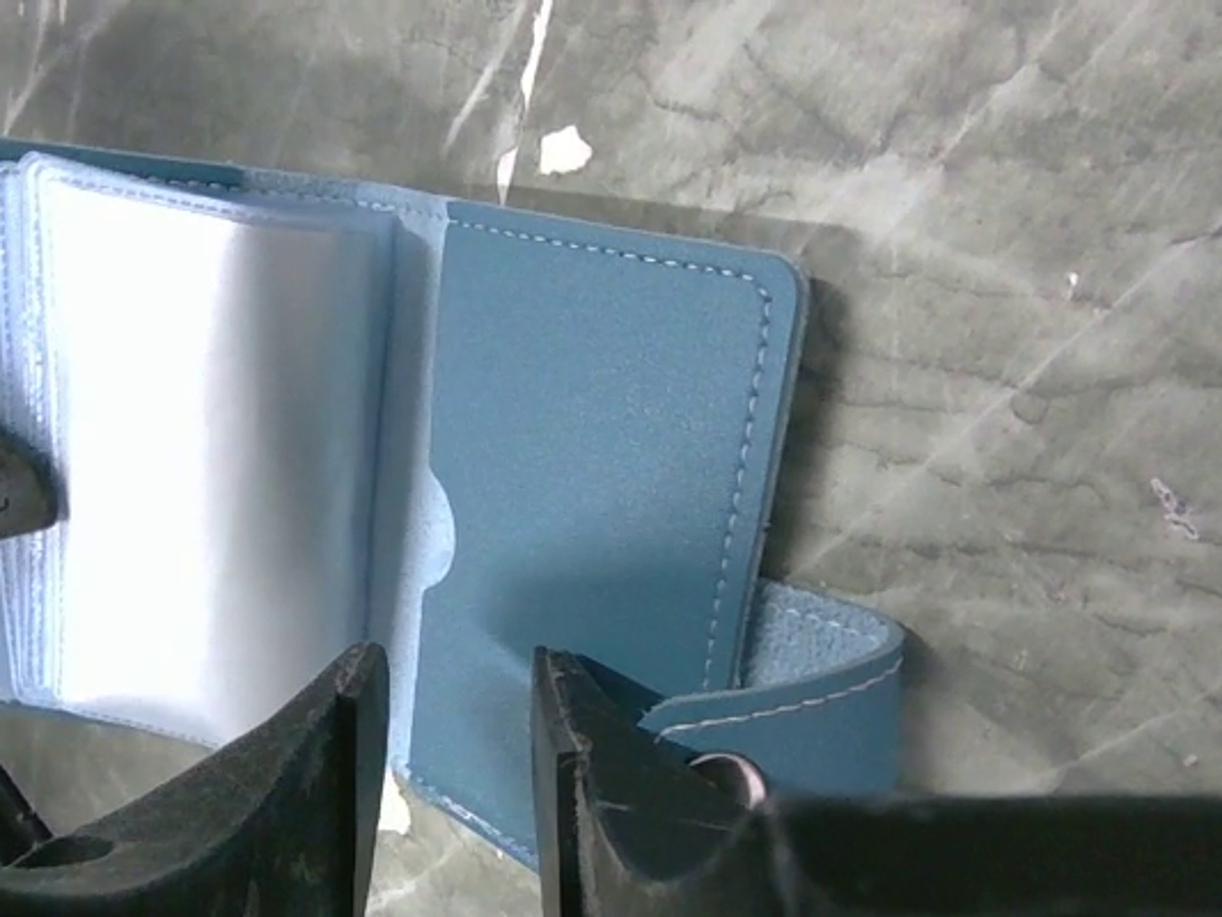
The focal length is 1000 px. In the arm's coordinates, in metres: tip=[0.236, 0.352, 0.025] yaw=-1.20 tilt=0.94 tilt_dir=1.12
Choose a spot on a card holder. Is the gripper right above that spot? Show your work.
Card holder: at (590, 342)
Going straight down, the gripper lands at: (499, 655)
Gap right in the picture ~ 0.018 m
Gap up in the picture ~ 0.048 m
Picture right, in the arm's axes = (cos(yaw), sin(yaw)) = (cos(-1.20), sin(-1.20)) = (0.362, -0.932)
Picture up, in the arm's axes = (-sin(yaw), cos(yaw)) = (0.932, 0.362)
Move = gap right * picture right + gap up * picture up = 0.018 * (0.362, -0.932) + 0.048 * (0.932, 0.362) = (0.051, 0.001) m
Target = tip + move = (0.236, 0.352) + (0.051, 0.001) = (0.287, 0.353) m
Distance to move = sqrt(0.051**2 + 0.001**2) = 0.051 m
Lined up (within 0.02 m)? 0.051 >= 0.02, so no
